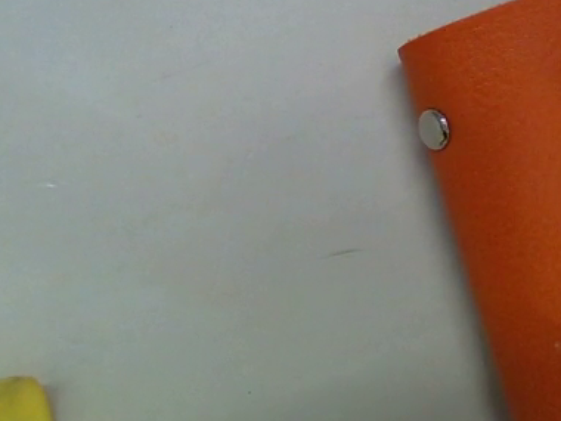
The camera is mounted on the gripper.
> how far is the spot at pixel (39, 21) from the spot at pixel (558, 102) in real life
3.3in
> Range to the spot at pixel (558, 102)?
3.2in
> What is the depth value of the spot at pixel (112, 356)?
3.9in
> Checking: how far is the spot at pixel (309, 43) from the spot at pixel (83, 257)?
2.0in
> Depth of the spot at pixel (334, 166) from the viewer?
3.8in
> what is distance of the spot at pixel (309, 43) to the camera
3.8in
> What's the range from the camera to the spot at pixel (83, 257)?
3.9in
